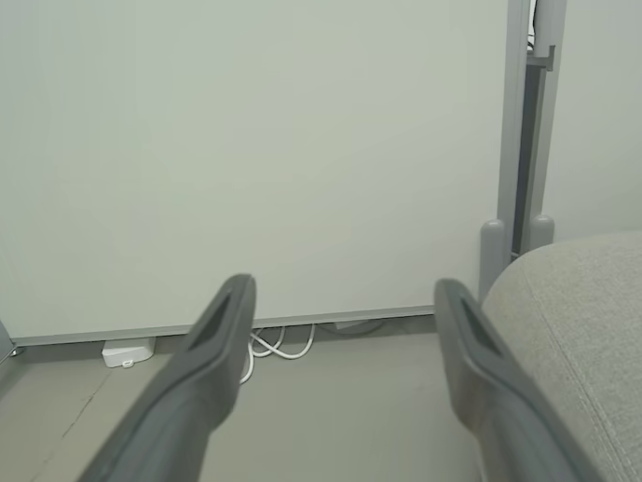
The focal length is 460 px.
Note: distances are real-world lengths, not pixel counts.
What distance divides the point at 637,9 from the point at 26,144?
914mm

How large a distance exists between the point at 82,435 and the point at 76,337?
216mm

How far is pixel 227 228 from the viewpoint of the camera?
78.2 centimetres

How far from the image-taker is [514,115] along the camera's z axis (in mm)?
668

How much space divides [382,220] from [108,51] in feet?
1.550

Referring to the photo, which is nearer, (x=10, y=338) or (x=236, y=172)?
(x=236, y=172)

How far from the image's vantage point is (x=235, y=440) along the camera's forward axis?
2.335 feet

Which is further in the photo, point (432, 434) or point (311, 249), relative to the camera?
point (311, 249)

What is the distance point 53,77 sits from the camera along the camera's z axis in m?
0.693

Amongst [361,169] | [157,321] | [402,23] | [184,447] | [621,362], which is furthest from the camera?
[157,321]

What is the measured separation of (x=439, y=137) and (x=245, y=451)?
56.5 cm

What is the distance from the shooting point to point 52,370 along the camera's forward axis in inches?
37.05

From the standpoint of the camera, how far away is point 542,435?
2.42 inches

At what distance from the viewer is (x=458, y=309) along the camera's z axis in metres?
0.089

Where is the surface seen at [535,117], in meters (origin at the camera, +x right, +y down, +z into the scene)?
(0.319, -0.184, 0.670)

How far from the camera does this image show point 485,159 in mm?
701

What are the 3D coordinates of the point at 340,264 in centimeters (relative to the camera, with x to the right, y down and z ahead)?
(3.4, 4.1, 79.8)

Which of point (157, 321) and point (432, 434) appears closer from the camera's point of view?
point (432, 434)

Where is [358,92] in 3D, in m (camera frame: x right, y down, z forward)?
(0.054, -0.214, 0.671)

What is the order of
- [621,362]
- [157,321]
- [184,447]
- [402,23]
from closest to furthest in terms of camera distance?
[184,447]
[621,362]
[402,23]
[157,321]

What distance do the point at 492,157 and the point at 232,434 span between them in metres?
0.600

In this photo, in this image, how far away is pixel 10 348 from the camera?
925 mm

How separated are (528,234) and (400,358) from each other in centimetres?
31.5
